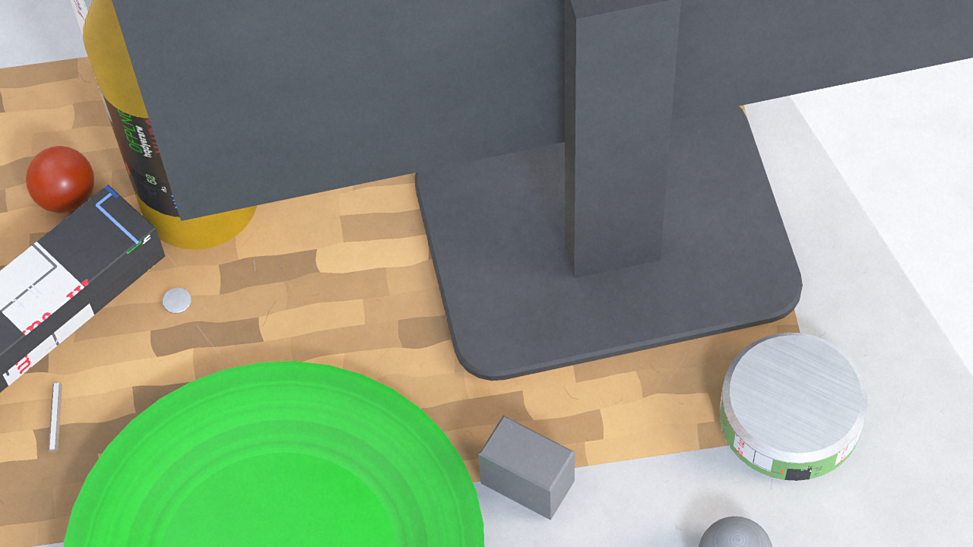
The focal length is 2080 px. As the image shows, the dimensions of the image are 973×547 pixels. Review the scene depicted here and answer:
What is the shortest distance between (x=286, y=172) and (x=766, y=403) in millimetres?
310

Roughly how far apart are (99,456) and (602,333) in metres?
0.31

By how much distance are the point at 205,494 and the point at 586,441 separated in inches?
9.02

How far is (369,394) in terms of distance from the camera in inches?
49.05

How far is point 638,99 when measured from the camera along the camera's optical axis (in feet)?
3.72

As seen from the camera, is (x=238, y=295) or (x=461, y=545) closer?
(x=461, y=545)

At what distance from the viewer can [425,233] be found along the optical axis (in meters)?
1.32

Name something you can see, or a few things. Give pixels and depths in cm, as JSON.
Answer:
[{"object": "block", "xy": [527, 467], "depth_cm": 119.3}, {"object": "coin", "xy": [176, 300], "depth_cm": 130.3}]

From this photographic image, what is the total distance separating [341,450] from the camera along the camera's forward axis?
1.24m

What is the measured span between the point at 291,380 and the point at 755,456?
0.28 m

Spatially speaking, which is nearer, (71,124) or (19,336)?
(19,336)

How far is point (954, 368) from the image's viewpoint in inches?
49.81

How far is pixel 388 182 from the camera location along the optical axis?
1343mm

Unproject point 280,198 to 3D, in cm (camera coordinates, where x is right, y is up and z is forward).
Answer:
(-11.7, 4.3, 119.0)

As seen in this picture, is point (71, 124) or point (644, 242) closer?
point (644, 242)

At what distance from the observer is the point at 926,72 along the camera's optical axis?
2.24 metres

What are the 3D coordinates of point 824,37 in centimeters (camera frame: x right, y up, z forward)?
(19.0, 13.3, 117.1)

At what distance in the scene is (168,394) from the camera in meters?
1.25
